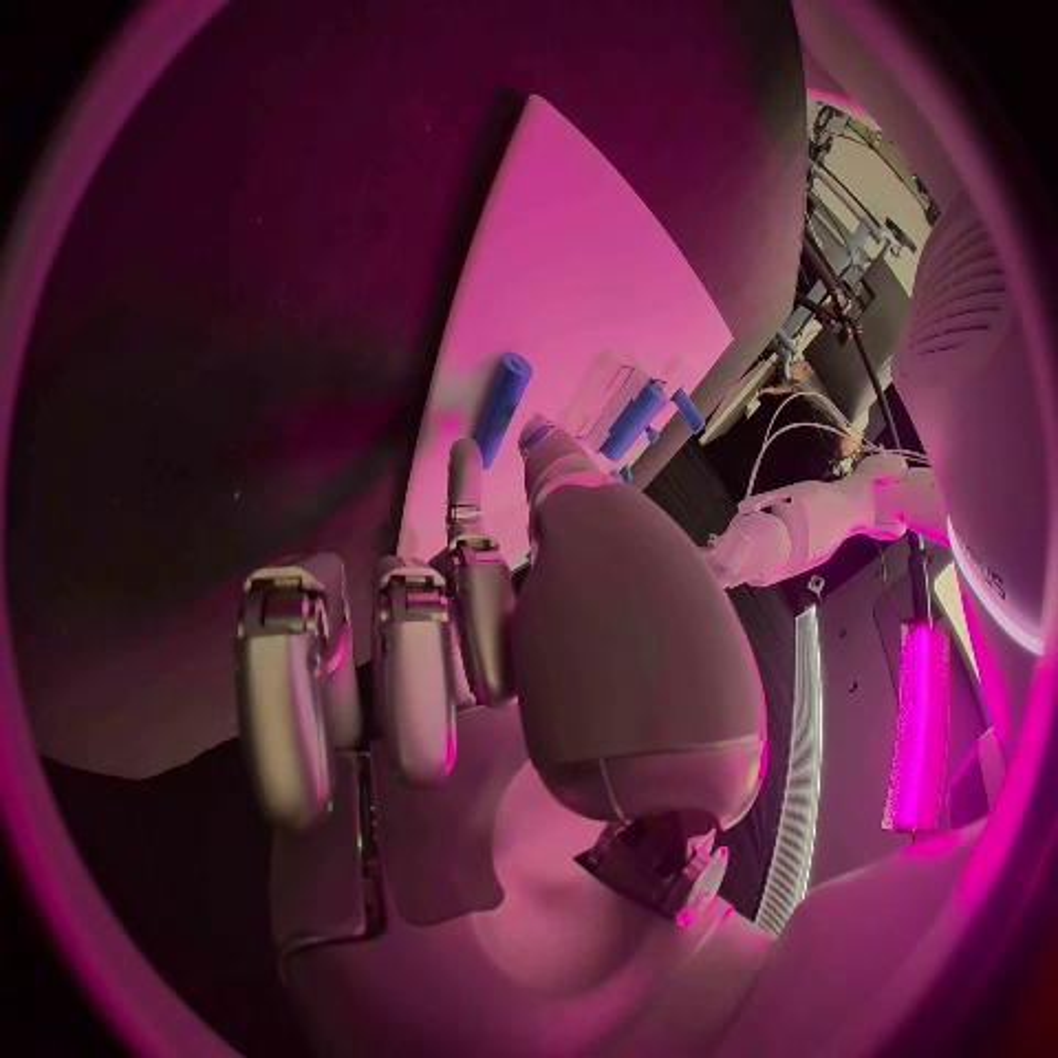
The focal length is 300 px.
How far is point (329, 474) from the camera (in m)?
0.111
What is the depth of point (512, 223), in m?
0.078
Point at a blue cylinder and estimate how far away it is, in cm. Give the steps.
Pixel: (651, 397)
Opposite edges: (605, 455), (660, 386)
Span in pixels = sqrt((660 - 605)^2 + (455 - 386)^2) = 88 px
Physical span ≈ 6.1 cm
Distance from the camera = focal length * physical span / span in pixels = 300 * 6.1 / 88 = 20.8 cm
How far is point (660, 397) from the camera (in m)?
0.196
